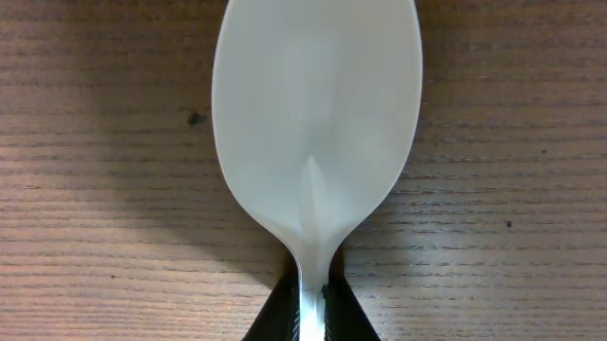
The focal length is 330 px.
**Guess how far point (74, 136) is from the lens. (in centimetres) Leave out the unit.**
7.6

**How far does point (325, 189) lie from the point of view of this shot? (in centimetres) Leave out the unit.**
8.0

**how far apart point (583, 321) and point (385, 46)
(in centimetres) Leave out the unit.**
10.2

